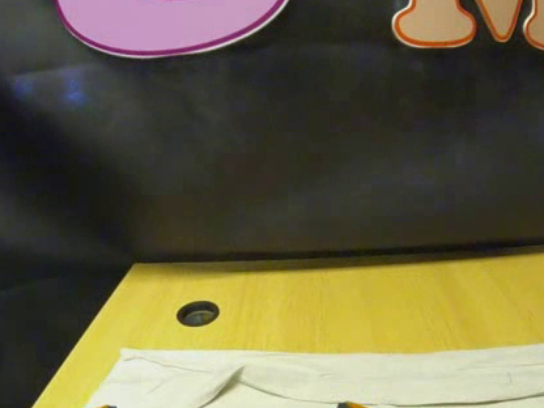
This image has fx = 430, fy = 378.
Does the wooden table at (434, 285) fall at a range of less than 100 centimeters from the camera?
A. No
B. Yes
B. Yes
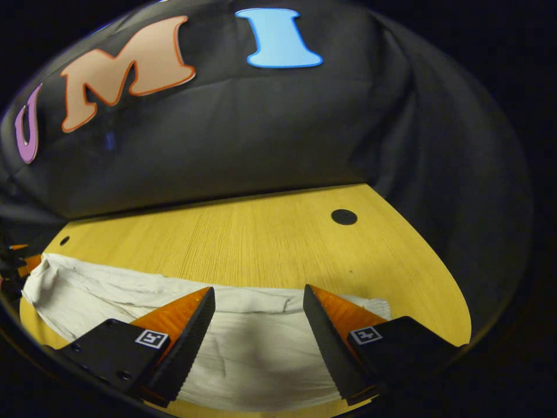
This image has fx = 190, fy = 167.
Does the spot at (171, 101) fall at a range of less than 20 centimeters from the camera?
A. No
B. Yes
A. No
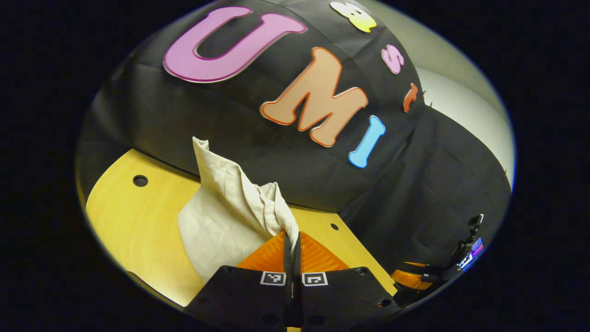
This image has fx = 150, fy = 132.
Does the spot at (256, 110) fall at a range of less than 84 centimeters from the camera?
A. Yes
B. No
A. Yes
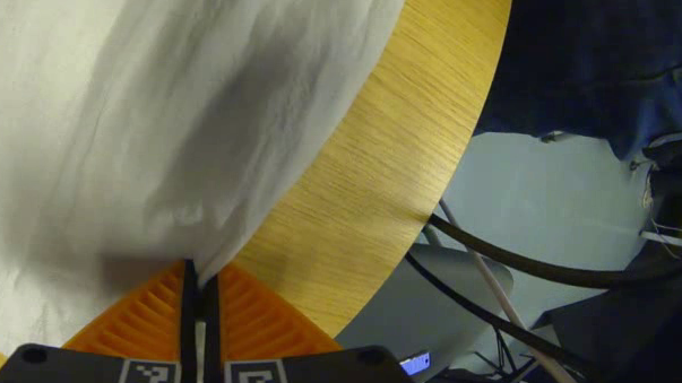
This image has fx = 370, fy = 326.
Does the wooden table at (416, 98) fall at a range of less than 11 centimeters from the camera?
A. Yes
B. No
B. No
